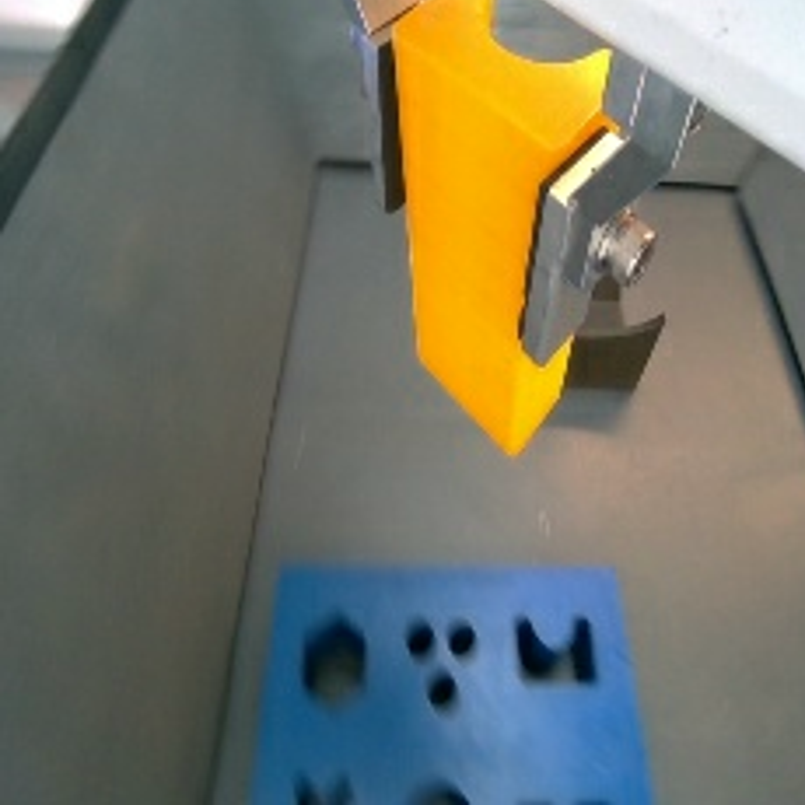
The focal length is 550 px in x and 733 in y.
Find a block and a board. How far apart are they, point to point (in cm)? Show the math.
Block: pixel (624, 351), depth ≈ 47.4 cm
Board: pixel (386, 698), depth ≈ 33.1 cm
Difference across the image ≈ 25.0 cm
Depth difference = 47.4 - 33.1 = 14.3 cm
Distance = √(difference across the image² + depth difference²) = √(25.0² + 14.3²) = 28.8 cm
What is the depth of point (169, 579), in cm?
35.8
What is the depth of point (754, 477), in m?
0.473
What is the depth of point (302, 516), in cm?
43.7
